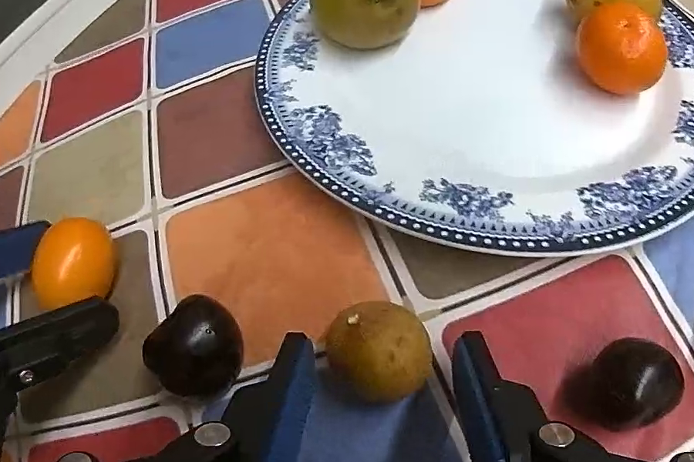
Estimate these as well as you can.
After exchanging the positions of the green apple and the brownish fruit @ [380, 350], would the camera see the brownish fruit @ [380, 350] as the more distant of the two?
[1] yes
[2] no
[1] yes
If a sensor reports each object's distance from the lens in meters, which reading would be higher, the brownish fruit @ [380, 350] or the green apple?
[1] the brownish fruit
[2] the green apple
[2] the green apple
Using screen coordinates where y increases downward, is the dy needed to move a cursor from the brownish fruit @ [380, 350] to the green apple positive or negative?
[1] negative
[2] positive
[1] negative
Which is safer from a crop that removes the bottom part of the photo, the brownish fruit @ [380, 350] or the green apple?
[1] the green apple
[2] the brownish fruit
[1] the green apple
